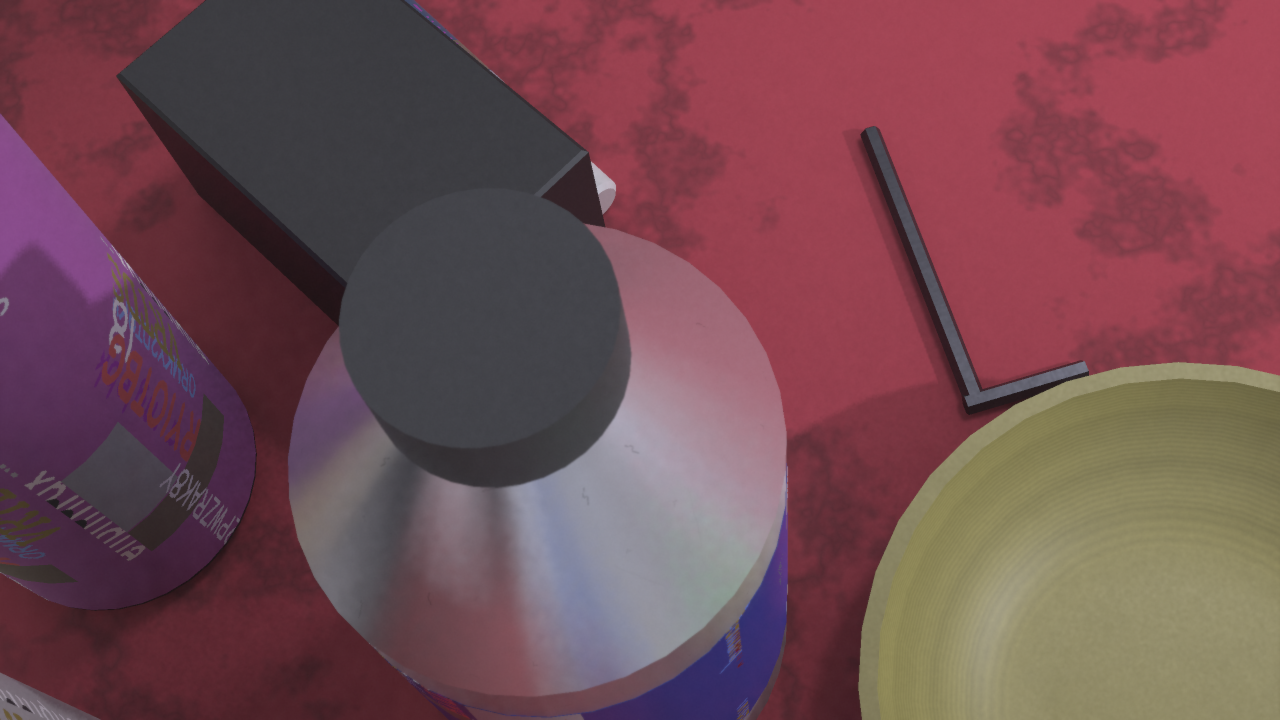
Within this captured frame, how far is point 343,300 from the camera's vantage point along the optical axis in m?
0.175

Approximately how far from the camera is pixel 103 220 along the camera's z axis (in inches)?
13.33

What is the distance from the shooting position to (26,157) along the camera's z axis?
222mm

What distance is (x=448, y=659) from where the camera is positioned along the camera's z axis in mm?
198

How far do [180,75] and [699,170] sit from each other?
4.03 inches

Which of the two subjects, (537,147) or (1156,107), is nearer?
(537,147)

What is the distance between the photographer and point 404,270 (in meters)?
0.176

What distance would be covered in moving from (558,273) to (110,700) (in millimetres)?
169

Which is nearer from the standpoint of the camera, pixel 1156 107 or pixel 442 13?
pixel 1156 107

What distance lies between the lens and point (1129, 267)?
0.316 m

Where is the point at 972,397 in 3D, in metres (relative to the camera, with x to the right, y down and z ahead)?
(0.062, 0.007, 0.304)

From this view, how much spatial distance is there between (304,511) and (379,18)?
0.392 feet

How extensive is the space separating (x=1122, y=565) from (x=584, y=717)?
120 millimetres

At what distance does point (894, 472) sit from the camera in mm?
304

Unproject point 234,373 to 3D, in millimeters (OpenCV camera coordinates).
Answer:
(-80, 3, 323)

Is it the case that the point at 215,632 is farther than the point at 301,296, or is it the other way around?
the point at 301,296

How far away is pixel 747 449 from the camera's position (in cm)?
20.2
